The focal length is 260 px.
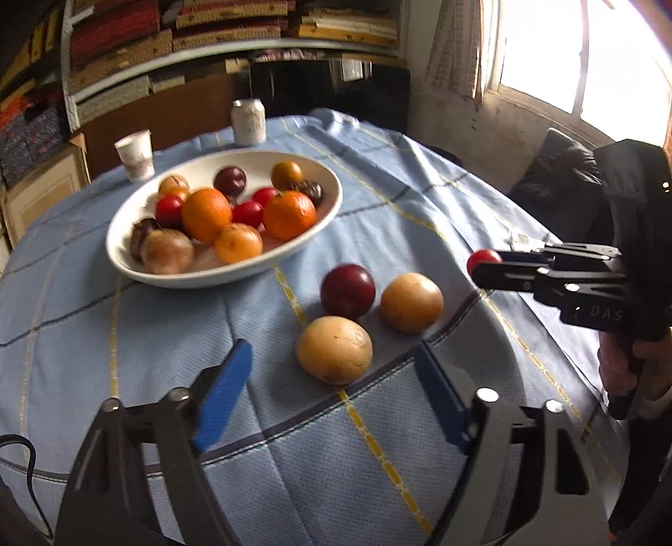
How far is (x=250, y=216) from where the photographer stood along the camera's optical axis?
21.5 cm

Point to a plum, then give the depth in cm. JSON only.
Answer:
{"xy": [347, 291], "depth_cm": 16.8}

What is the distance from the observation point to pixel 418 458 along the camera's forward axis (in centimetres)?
11.4

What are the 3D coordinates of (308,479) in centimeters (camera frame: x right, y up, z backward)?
(-1.2, -10.8, -10.6)

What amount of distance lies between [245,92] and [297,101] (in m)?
0.27

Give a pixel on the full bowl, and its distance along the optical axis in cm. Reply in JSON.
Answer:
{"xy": [294, 248], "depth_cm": 18.4}

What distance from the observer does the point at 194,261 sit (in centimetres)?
19.1

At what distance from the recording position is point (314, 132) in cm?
49.3

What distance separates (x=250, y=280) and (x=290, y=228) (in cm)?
5.3

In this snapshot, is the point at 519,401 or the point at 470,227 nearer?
the point at 519,401

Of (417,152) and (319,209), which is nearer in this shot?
(319,209)

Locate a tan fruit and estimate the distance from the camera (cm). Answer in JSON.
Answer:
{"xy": [334, 350], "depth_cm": 13.5}

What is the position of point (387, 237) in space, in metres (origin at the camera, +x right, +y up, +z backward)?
(0.056, 0.040, -0.255)

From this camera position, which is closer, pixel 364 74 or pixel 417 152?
pixel 417 152

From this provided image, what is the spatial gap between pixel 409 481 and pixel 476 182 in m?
0.40

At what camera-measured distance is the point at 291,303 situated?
191mm

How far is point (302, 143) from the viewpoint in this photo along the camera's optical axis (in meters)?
0.45

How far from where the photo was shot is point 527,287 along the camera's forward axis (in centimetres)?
12.1

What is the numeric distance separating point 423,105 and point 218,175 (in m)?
1.60

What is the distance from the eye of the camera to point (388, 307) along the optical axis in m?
0.17
